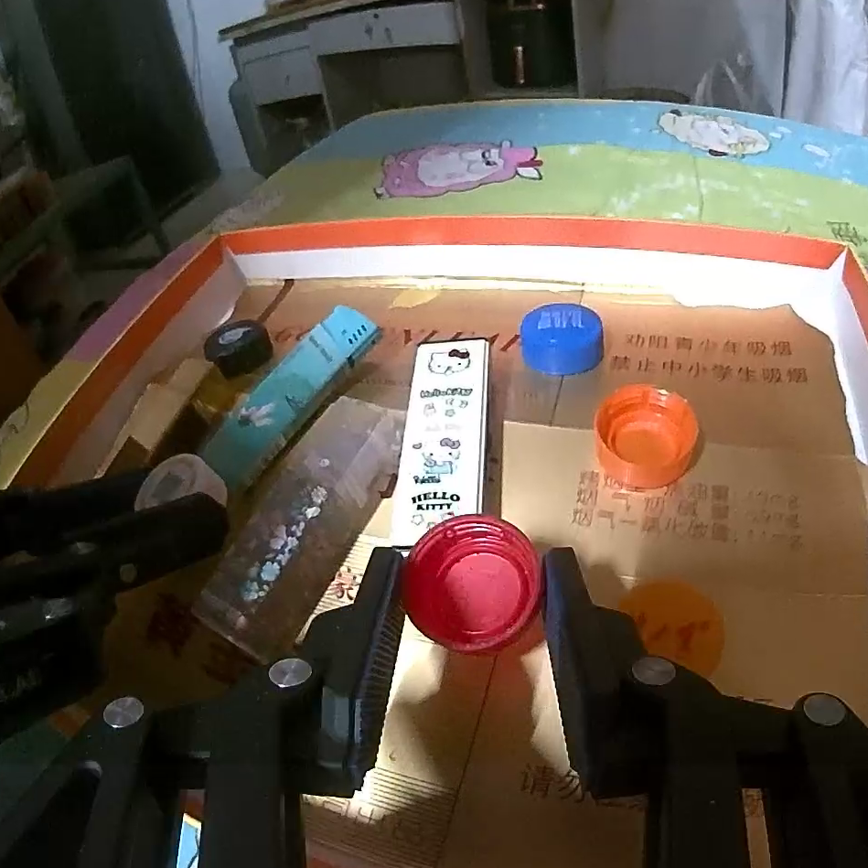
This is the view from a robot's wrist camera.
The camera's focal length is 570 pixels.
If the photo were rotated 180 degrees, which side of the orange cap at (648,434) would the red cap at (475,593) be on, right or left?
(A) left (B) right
B
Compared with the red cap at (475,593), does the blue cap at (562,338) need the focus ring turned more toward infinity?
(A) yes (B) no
A
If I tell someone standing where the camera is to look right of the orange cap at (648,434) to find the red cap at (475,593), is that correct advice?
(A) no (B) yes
A
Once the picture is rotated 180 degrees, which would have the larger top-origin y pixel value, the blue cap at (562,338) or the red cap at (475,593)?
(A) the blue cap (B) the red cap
A
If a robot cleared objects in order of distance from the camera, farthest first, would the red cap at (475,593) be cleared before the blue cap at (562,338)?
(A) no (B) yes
A
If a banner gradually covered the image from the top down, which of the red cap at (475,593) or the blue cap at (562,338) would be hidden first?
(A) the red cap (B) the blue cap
B
